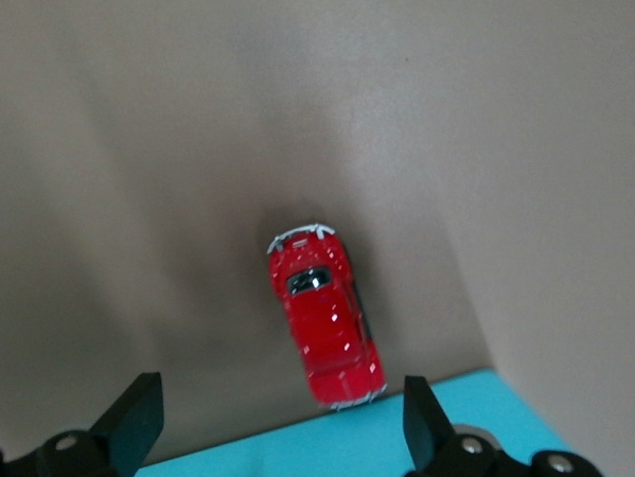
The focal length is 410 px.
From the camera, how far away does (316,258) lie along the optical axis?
0.724ft

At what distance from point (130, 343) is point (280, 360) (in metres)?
0.096

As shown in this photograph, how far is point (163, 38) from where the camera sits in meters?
0.218

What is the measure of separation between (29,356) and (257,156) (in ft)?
0.654

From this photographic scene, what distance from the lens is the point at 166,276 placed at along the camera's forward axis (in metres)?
0.249

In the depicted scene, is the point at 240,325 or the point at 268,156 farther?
the point at 240,325

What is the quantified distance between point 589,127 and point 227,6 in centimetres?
20.9

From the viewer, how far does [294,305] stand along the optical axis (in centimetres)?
21.8

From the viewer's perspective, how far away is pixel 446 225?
241 mm

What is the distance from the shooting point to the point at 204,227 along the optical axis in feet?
0.795

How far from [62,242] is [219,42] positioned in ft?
0.494

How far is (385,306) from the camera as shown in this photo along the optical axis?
25.2cm

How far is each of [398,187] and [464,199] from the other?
4.0 centimetres

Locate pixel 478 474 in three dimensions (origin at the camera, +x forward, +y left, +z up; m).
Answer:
(0.095, -0.037, -0.055)

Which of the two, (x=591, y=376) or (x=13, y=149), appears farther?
(x=591, y=376)

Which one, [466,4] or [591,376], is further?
[591,376]

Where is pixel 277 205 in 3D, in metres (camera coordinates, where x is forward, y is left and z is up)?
(0.239, 0.023, 0.019)

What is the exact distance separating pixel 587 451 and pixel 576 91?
9.16 inches

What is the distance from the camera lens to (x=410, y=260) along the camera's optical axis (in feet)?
0.806

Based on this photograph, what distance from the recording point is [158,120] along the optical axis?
0.228 metres

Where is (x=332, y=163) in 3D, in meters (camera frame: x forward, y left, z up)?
(0.233, -0.008, 0.042)
